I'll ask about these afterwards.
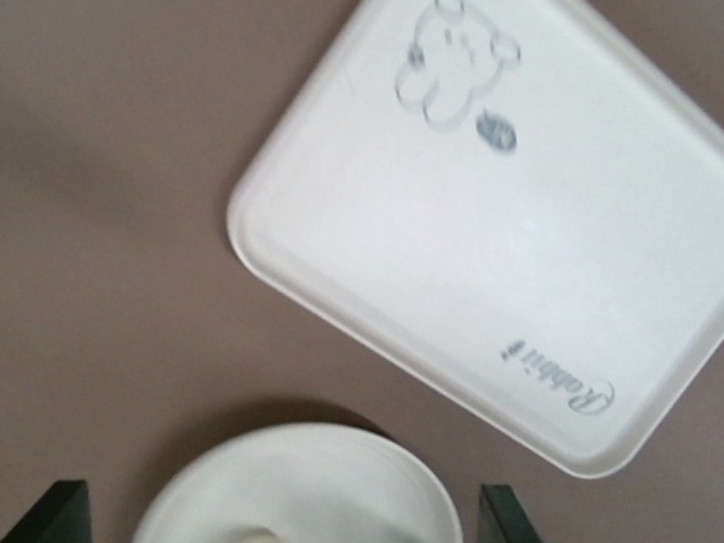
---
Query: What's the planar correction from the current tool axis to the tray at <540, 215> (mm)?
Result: right: 136 mm, up: 76 mm
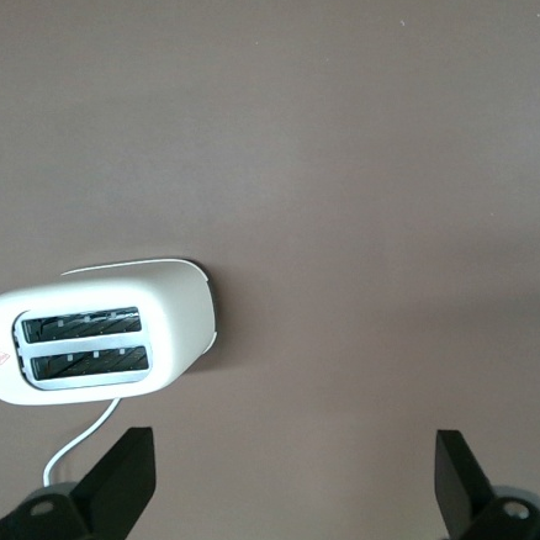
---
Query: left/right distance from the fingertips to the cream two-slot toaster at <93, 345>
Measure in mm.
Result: left: 238 mm
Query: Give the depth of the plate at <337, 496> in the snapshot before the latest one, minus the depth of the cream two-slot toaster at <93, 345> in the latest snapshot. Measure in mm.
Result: -115 mm
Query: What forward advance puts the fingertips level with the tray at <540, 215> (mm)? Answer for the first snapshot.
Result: approximately 227 mm
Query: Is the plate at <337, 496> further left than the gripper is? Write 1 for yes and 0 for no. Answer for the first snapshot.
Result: 0
